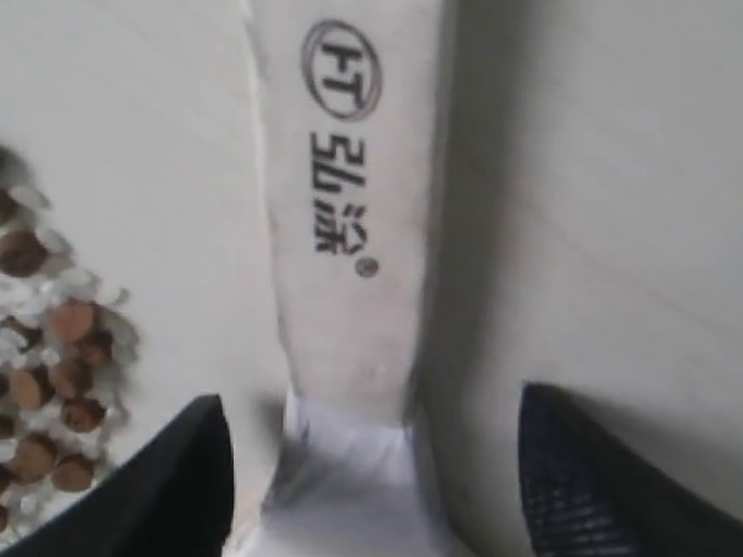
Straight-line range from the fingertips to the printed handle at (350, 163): 5 centimeters.
